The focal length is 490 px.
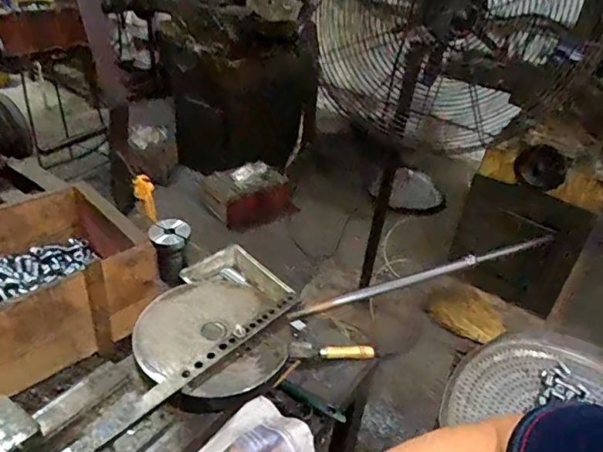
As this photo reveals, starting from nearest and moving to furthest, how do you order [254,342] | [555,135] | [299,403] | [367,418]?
[254,342] < [299,403] < [367,418] < [555,135]

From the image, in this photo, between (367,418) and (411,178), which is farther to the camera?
(411,178)

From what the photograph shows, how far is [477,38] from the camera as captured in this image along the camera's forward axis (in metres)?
1.118

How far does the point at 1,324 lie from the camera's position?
597mm

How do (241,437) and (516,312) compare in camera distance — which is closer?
(241,437)

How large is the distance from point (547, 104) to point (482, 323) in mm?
836

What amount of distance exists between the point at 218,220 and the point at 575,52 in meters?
1.566

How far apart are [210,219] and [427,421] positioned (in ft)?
4.295

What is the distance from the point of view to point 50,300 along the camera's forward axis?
0.633 m

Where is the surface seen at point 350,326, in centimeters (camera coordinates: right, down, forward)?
(16.8, 34.7, 168.7)

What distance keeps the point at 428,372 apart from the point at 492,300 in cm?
53.8

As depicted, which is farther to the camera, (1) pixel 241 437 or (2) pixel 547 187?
(2) pixel 547 187

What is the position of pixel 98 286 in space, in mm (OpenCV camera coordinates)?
(-278, 83, 670)

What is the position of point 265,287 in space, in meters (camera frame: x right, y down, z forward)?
(-0.064, 0.110, 0.879)

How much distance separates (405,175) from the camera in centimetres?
272.3

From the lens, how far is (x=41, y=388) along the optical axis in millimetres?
677

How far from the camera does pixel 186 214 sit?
2.354 m

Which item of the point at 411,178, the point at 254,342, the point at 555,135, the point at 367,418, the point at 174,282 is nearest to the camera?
the point at 254,342

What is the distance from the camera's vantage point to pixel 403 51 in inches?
49.47

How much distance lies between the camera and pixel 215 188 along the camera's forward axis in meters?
2.275

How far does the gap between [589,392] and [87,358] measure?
2.647 ft

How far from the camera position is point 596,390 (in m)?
0.824

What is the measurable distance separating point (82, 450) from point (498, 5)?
113.5 centimetres
